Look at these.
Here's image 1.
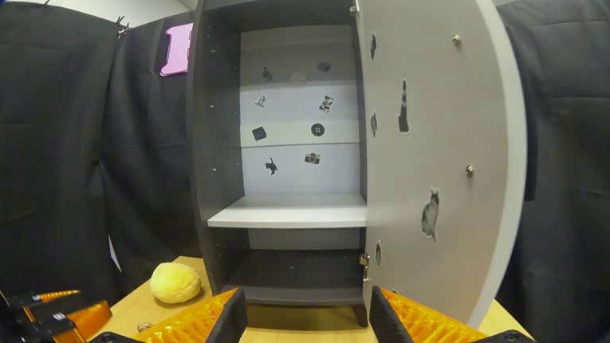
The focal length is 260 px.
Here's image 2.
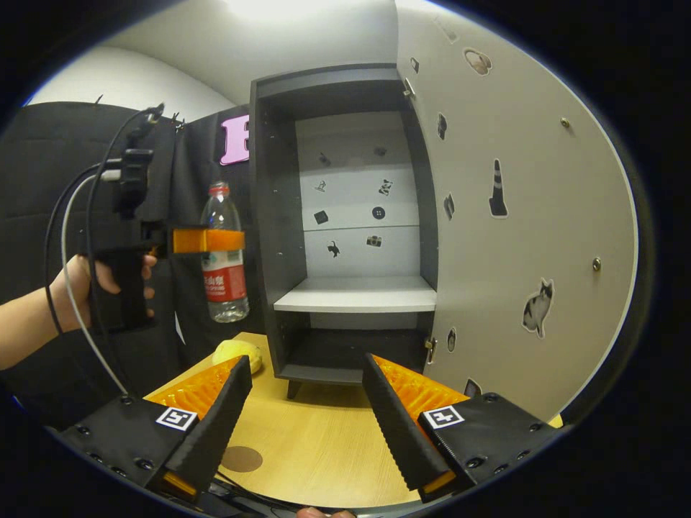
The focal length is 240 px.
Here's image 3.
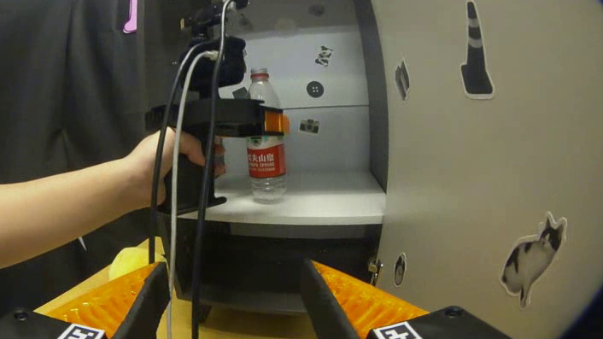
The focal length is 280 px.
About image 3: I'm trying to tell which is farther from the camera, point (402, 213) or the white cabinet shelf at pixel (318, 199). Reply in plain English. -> Probably the white cabinet shelf at pixel (318, 199).
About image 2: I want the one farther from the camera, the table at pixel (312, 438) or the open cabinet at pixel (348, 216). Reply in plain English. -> I'd go with the open cabinet.
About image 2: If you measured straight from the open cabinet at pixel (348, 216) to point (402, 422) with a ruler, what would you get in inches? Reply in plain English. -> 26.2 inches
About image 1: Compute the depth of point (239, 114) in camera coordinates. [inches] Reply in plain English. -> Maybe 29.1 inches.
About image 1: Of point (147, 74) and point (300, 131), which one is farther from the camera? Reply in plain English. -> Point (147, 74) sits farther back.
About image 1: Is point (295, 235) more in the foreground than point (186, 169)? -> yes
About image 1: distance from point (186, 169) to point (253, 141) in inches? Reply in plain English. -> Approximately 12.8 inches.
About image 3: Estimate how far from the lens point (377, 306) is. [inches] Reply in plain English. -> Its depth is about 4.1 inches.
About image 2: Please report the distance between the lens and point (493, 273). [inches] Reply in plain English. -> I'd say 8.3 inches.
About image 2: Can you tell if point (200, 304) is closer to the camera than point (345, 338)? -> no
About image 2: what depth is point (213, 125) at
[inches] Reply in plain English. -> I'd say 32.9 inches.
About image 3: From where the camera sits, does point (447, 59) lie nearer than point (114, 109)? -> yes
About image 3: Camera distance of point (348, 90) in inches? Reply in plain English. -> About 24.1 inches.
